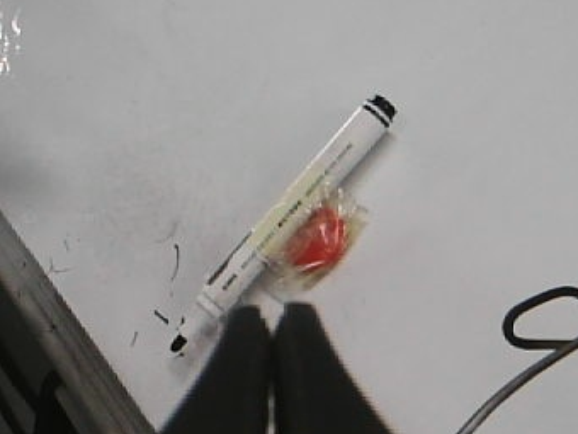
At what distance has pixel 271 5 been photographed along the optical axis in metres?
0.434

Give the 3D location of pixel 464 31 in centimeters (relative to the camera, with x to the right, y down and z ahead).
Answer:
(7.9, -8.3, 36.7)

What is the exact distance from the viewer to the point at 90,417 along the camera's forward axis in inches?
14.57

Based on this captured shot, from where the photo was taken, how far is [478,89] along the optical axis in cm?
35.2

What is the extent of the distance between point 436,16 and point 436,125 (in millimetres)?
58

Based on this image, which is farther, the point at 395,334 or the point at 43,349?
the point at 43,349

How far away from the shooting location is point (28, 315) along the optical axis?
16.17 inches

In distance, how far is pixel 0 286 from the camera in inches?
16.95

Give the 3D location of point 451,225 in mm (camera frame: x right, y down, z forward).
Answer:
(64, 3, 333)

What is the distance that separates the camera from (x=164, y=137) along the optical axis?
43.1 centimetres

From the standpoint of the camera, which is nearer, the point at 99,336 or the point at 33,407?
the point at 99,336

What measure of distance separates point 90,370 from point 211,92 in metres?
0.149

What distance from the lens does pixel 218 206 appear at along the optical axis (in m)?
0.393

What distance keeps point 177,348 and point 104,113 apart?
0.159 meters

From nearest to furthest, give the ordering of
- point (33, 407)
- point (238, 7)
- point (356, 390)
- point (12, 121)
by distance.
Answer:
point (356, 390)
point (238, 7)
point (12, 121)
point (33, 407)

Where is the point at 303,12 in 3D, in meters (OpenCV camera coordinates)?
(0.007, -0.105, 0.420)

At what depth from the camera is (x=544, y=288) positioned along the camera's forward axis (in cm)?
30.6

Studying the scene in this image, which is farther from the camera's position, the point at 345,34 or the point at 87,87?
the point at 87,87

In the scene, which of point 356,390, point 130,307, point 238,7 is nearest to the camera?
point 356,390

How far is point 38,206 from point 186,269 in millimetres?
113

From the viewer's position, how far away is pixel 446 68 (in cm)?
36.4

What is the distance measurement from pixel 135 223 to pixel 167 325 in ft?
0.202

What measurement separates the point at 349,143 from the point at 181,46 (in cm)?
14.4
